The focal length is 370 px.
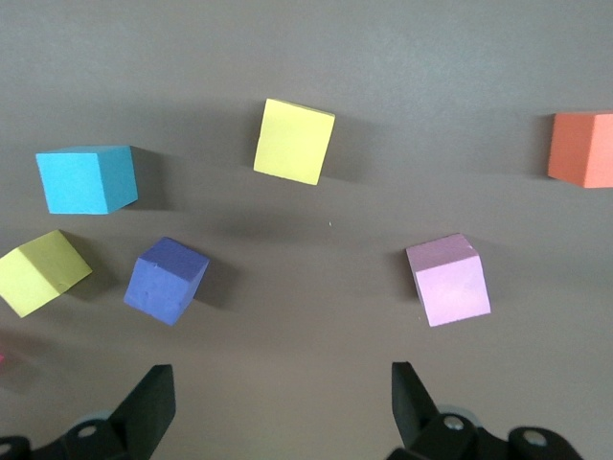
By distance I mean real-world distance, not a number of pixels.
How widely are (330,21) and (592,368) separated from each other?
0.475 metres

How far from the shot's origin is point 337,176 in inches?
14.91

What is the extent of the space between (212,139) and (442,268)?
0.259 metres

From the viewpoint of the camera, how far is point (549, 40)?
1.055ft

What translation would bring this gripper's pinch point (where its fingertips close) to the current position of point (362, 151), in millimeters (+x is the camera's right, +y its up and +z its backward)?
(64, 139, -205)

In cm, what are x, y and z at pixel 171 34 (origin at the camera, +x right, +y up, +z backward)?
(-12.9, 18.6, -34.8)

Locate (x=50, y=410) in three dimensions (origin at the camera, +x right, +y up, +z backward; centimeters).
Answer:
(-37.1, -25.7, -52.7)

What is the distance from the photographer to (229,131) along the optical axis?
0.373m

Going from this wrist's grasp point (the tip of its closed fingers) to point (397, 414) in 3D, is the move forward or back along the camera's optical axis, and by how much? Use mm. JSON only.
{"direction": "back", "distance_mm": 24}

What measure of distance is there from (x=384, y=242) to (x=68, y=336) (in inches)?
16.67

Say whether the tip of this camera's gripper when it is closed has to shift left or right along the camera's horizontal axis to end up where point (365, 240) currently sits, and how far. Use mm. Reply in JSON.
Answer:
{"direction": "right", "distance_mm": 72}

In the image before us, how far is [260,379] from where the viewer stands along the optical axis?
47.4cm

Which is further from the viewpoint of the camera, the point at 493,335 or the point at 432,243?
the point at 493,335

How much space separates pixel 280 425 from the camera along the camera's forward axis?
49.7 cm

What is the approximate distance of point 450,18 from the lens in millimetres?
323

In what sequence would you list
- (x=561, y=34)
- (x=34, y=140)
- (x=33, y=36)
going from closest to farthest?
(x=561, y=34) < (x=33, y=36) < (x=34, y=140)

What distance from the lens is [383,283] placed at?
41.4 centimetres

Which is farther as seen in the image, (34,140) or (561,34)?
(34,140)

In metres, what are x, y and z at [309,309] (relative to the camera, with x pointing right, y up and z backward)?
(0.001, -0.090, -0.433)

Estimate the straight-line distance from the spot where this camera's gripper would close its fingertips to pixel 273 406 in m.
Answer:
0.369

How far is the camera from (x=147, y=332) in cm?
46.6

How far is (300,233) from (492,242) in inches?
8.01

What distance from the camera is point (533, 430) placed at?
0.317 feet

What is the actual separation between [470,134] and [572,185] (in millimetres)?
114

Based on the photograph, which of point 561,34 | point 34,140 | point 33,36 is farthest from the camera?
point 34,140

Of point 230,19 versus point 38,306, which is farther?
point 38,306

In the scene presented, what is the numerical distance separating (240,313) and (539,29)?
0.413 metres
